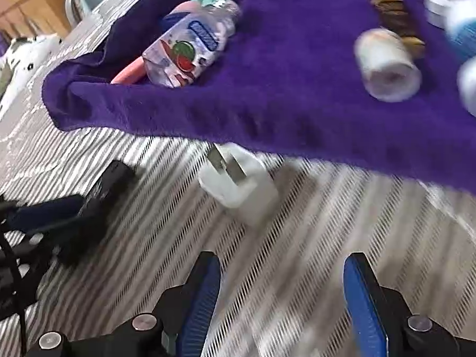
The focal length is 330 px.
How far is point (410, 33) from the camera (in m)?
0.19
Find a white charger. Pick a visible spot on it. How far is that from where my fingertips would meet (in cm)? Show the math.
Where the fingertips would meet: at (285, 266), depth ≈ 12.9 cm
White charger: at (232, 176), depth ≈ 14.6 cm
Ahead = object depth - fingertip depth = 14.6 - 12.9 = 1.7 cm
Right of the fingertips ≈ -2.3 cm
Down from the fingertips ≈ -3.7 cm
Straight-line distance = sqrt(ahead^2 + right^2 + down^2) = sqrt(1.7^2 + (-2.3)^2 + (-3.7)^2) = 4.7 cm
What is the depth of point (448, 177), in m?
0.14
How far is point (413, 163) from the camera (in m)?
0.14
